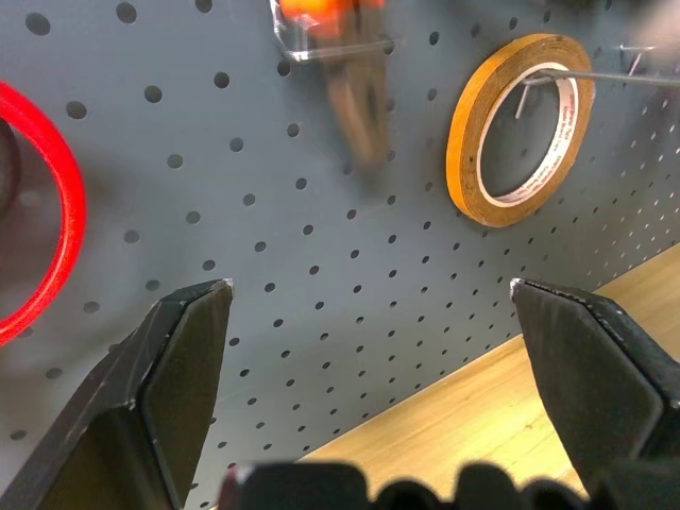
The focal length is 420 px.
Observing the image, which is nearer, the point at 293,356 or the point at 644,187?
the point at 293,356

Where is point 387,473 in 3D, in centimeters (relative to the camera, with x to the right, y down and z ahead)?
(3.3, 14.5, 27.7)

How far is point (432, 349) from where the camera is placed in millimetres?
308

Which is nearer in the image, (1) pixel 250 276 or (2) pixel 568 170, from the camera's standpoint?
(1) pixel 250 276

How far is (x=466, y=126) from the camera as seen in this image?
202mm

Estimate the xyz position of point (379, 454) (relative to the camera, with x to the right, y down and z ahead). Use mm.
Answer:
(29, 137, 288)

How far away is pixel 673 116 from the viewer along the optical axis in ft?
1.002

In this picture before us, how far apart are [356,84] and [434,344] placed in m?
0.199

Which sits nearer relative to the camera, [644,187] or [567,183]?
[567,183]

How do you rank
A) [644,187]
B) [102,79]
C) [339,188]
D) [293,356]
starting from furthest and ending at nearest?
[644,187], [293,356], [339,188], [102,79]

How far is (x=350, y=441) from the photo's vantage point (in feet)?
0.978

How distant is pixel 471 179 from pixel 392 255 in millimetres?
59

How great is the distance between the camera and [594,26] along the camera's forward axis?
222mm

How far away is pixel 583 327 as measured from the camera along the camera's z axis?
78 mm

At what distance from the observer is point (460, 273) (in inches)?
10.87

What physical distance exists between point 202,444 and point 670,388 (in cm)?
8.2

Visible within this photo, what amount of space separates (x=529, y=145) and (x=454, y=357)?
170 mm

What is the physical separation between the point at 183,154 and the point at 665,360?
0.504 ft

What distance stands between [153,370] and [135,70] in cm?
11.3

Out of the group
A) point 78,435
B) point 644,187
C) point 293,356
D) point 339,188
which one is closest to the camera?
point 78,435

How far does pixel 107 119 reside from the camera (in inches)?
5.50

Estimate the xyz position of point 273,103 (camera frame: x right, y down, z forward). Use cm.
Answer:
(-2.5, -6.0, 16.3)

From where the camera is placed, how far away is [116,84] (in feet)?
0.446
